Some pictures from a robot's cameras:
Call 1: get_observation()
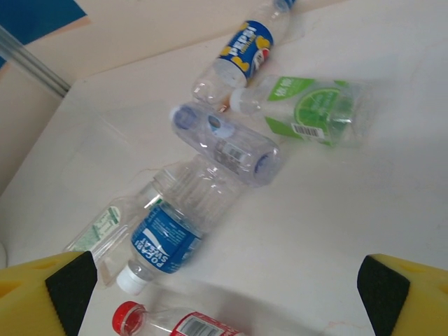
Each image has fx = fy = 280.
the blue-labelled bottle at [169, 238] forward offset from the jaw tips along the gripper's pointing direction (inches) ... 5.5
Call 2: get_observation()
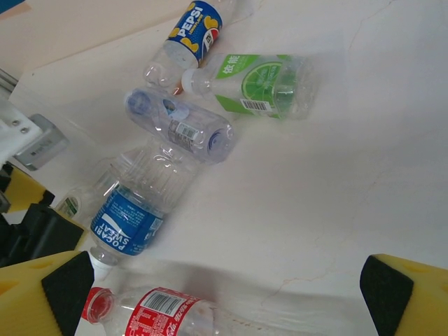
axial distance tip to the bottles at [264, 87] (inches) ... 8.3
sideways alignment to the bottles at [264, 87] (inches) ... right: 1.5
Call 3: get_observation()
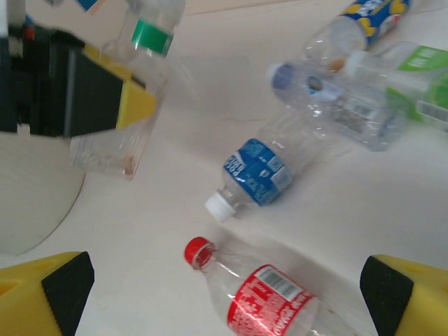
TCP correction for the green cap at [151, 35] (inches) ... left: 2.3, up: 2.7
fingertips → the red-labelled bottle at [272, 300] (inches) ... 5.0
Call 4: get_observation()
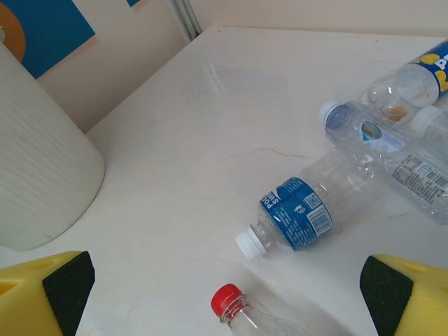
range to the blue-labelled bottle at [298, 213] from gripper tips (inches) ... 6.7
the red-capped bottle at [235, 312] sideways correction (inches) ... right: 0.3
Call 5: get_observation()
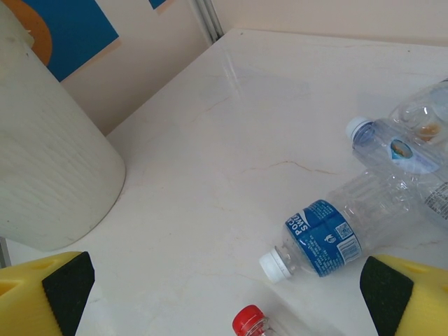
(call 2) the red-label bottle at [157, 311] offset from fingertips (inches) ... left: 2.1, down: 4.9, forward: 2.8
